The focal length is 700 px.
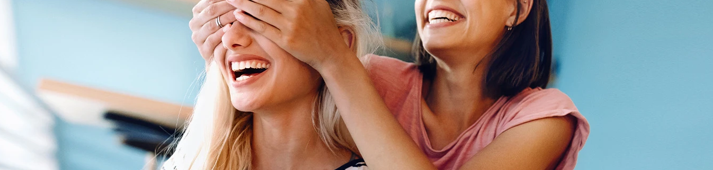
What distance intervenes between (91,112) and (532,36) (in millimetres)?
1300

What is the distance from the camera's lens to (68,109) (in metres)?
1.72

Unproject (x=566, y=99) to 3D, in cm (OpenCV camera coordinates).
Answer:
(21, 1, 72)

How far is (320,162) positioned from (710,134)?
0.48 meters

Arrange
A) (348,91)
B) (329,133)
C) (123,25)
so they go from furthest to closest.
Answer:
(123,25) > (329,133) > (348,91)

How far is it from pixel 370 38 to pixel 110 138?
1.43 m

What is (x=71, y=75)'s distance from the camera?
1854mm

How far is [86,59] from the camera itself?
72.0 inches

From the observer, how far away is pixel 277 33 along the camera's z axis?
63 centimetres

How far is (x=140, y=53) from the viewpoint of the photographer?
1793 mm

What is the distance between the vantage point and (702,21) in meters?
0.88

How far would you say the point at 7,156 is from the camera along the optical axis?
1.94 m

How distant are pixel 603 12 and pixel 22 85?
1600 mm

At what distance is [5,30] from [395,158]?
1.61m

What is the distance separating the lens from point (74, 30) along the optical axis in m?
1.81

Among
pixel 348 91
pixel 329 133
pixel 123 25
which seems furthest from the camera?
pixel 123 25

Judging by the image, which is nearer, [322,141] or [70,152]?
[322,141]

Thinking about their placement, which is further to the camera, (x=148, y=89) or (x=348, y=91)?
(x=148, y=89)

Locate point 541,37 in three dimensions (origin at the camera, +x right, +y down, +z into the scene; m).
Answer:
(0.20, -0.05, 0.77)

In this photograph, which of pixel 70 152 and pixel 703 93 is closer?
pixel 703 93

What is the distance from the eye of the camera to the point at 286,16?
0.63m

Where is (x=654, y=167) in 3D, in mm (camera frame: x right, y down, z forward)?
(388, 107, 925)
